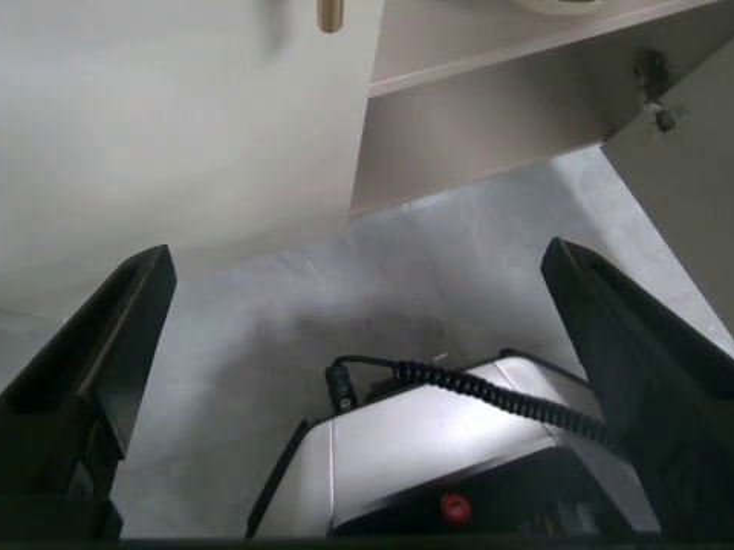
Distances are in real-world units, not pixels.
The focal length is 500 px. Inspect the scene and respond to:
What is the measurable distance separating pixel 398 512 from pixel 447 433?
0.088 meters

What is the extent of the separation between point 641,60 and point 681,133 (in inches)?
3.92

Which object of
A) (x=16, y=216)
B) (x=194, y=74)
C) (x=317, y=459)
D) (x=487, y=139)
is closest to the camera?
(x=194, y=74)

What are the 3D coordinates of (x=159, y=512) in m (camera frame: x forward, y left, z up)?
(0.660, 0.287, -0.329)

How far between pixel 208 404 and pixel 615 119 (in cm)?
67.5

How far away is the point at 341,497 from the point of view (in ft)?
1.547

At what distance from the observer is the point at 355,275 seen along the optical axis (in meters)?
0.752

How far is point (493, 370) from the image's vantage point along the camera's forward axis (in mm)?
511

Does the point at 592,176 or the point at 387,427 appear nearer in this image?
the point at 387,427

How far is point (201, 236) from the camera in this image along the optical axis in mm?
476

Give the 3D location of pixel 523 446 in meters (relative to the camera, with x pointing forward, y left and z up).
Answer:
(0.502, -0.152, -0.169)

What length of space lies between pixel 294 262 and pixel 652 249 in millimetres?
556

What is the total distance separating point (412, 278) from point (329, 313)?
13.6 centimetres

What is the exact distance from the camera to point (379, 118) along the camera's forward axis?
0.608 m

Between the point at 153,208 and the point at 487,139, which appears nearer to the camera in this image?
the point at 153,208

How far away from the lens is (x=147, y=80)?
229 mm

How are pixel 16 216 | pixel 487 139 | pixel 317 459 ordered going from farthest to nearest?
1. pixel 487 139
2. pixel 317 459
3. pixel 16 216

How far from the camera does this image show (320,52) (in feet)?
0.840

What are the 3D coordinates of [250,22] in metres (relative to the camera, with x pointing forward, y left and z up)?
(0.217, 0.052, 0.112)

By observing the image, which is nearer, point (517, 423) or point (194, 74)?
point (194, 74)

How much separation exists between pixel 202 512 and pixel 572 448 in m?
0.485

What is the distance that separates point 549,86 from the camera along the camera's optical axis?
0.681m

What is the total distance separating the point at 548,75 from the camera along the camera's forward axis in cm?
67.9
